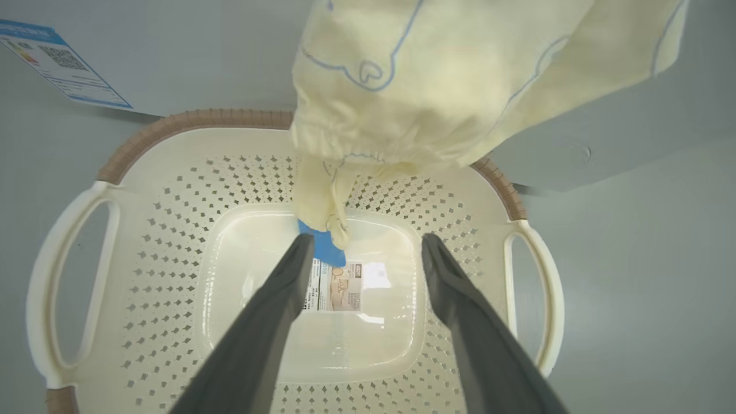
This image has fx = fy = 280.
Of the point at x=365, y=215 and the point at x=579, y=233, which is a longer way from the camera?
That's the point at x=579, y=233.
Who is nearer to the camera, the point at x=348, y=64 or the point at x=400, y=146?
The point at x=348, y=64 is closer.
Depth order question: does the point at x=495, y=359 come after the point at x=411, y=260 going away from the camera?
nope
